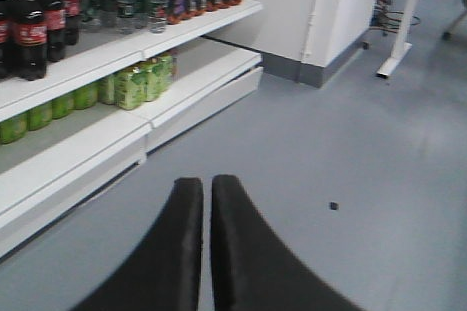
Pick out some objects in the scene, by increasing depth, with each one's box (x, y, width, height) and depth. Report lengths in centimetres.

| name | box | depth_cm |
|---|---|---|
| green snack package | [27, 101, 25, 30] | 155.1 |
| green snack package | [52, 92, 23, 27] | 163.1 |
| green snack package | [73, 82, 25, 28] | 170.8 |
| green snack package | [115, 66, 31, 44] | 172.7 |
| green snack package | [98, 74, 17, 31] | 174.8 |

